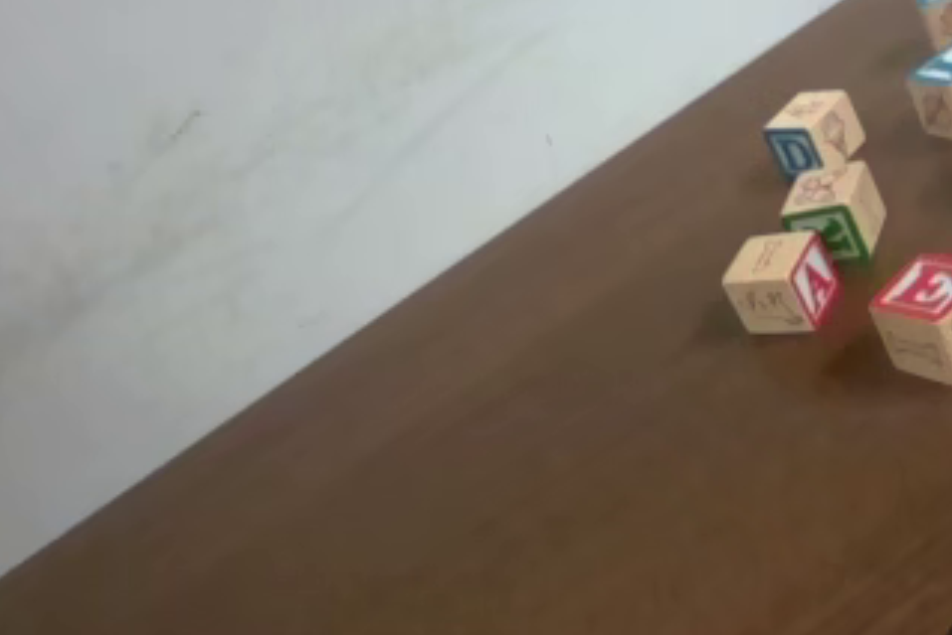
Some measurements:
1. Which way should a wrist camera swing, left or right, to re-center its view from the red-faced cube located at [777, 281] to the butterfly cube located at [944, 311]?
right
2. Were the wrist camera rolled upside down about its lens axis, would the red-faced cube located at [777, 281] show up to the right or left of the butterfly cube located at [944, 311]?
right
